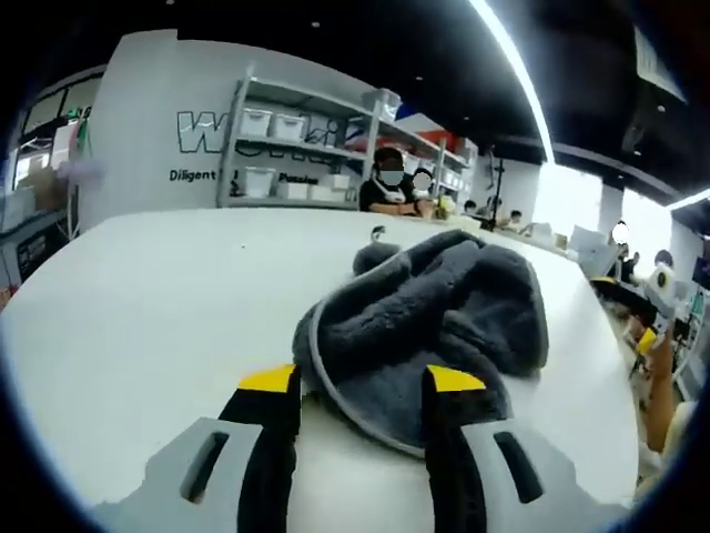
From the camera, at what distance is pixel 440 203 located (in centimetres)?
129.7

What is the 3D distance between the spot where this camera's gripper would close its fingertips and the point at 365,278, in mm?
59

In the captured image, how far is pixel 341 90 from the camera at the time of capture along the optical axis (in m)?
2.55

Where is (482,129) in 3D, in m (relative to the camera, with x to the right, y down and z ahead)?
(2.466, -2.726, 3.658)

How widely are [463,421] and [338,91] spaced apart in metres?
3.46

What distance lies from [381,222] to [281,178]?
6.773 ft

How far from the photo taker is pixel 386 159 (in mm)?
1601

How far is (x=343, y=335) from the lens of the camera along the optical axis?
0.456 feet

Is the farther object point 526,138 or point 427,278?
point 526,138

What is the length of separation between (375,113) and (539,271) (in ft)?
7.96

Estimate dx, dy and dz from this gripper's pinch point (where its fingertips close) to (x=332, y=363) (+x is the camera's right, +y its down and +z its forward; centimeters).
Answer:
(-1.3, 0.8, 0.8)

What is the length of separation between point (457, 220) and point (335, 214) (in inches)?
28.66

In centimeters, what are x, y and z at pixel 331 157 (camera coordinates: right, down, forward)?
(-35.7, -141.1, 282.2)

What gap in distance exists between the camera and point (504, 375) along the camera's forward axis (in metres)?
0.16

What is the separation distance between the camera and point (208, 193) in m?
2.05

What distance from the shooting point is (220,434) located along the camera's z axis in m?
0.06

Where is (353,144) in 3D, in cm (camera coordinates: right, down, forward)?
(-7.3, -165.8, 293.7)

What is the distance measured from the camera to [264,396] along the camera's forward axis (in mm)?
83

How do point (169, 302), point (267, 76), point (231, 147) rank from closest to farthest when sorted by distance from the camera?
1. point (169, 302)
2. point (231, 147)
3. point (267, 76)

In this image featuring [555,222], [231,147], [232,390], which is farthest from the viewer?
[555,222]

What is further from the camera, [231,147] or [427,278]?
[231,147]

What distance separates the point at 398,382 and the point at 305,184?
7.786ft

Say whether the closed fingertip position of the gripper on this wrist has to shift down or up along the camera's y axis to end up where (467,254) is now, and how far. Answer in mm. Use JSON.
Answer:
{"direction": "up", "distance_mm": 62}

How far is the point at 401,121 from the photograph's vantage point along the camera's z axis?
11.085 feet

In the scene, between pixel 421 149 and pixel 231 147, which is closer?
pixel 231 147

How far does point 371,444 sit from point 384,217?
118.5 cm

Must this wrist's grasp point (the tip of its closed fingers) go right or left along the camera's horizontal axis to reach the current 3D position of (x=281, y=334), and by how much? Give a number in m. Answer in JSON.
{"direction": "left", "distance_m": 0.061}
